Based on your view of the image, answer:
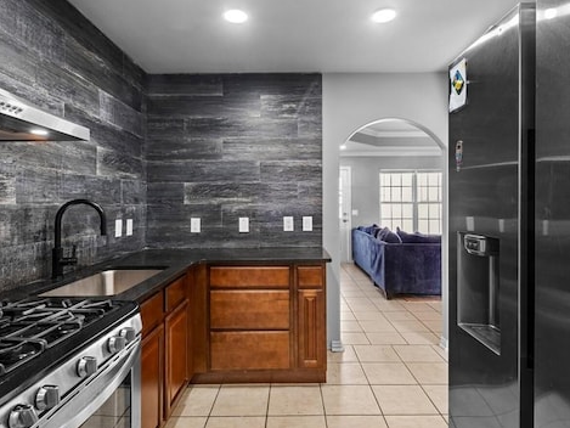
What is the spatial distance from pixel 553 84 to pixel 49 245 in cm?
235

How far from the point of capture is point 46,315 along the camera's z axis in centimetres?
146

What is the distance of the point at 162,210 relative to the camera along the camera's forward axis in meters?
3.83

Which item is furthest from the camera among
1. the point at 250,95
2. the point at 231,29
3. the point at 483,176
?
the point at 250,95

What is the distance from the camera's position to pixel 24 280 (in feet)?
6.70

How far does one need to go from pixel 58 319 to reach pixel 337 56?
2.84 meters

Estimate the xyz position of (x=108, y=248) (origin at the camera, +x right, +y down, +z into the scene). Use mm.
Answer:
(-1278, 252, 3006)

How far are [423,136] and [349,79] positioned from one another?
530 centimetres

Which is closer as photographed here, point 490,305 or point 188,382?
point 490,305

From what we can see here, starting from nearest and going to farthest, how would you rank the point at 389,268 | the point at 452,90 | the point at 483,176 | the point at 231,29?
1. the point at 483,176
2. the point at 452,90
3. the point at 231,29
4. the point at 389,268

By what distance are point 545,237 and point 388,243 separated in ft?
16.6

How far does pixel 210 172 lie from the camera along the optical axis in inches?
150

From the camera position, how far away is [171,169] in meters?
3.82

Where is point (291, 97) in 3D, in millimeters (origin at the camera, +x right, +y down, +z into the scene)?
(58, -1066, 3806)

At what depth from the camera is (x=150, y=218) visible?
3.82 m

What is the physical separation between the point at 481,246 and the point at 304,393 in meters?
2.03

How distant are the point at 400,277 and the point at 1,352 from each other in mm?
5423

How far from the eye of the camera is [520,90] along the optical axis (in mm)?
1161

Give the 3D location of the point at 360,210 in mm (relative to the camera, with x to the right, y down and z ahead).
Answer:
(1744, -69, 9519)

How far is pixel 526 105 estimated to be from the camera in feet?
3.78

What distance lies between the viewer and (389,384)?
3.05 metres

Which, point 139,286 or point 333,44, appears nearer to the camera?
point 139,286

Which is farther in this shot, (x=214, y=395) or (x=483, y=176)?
(x=214, y=395)
